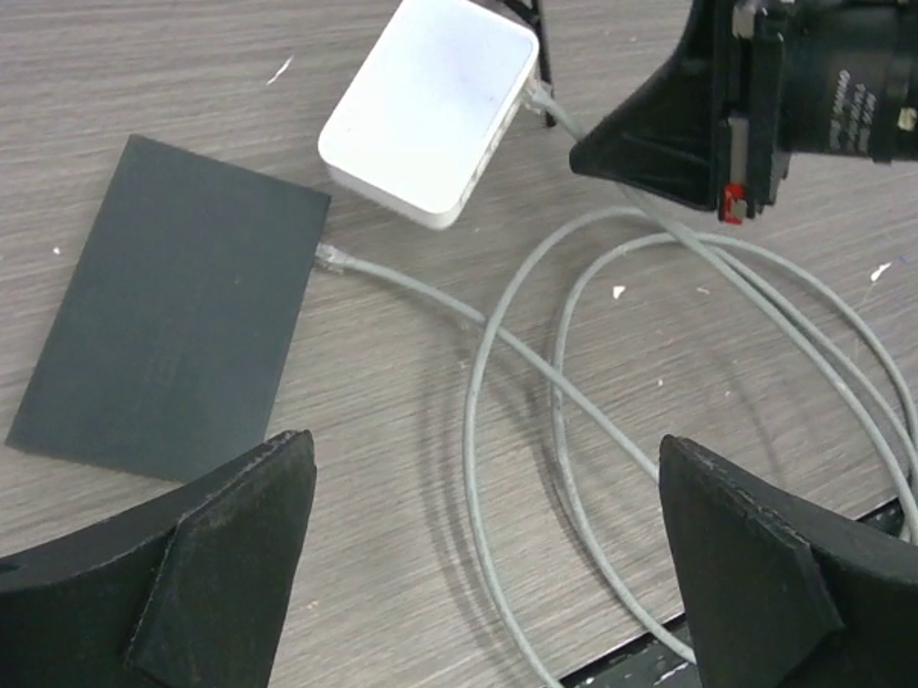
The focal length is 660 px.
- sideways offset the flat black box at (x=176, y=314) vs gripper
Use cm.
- 14.5 cm to the left
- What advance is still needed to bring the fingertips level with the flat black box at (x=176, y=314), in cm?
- 13.4 cm
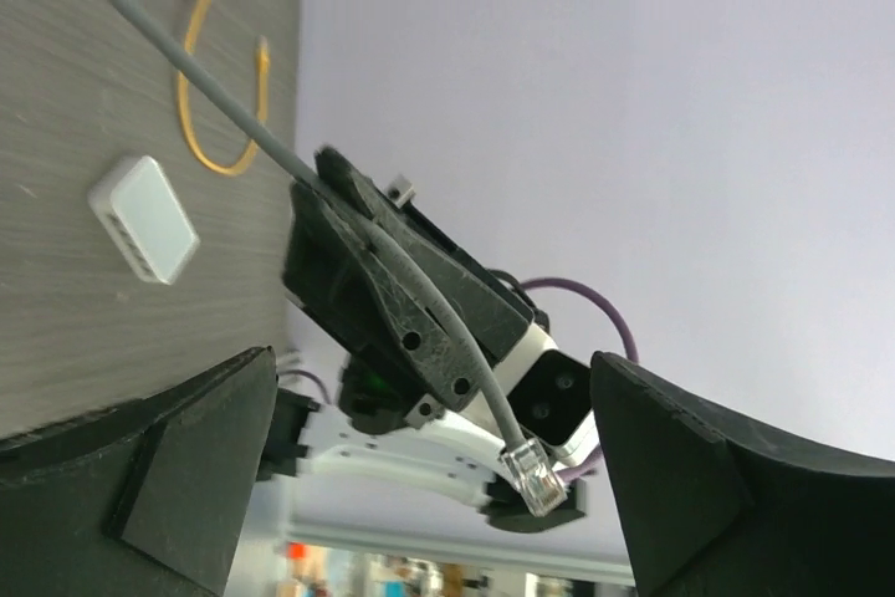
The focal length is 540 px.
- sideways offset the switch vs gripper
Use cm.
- 26.0 cm to the left
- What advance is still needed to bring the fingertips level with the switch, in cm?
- 27.8 cm
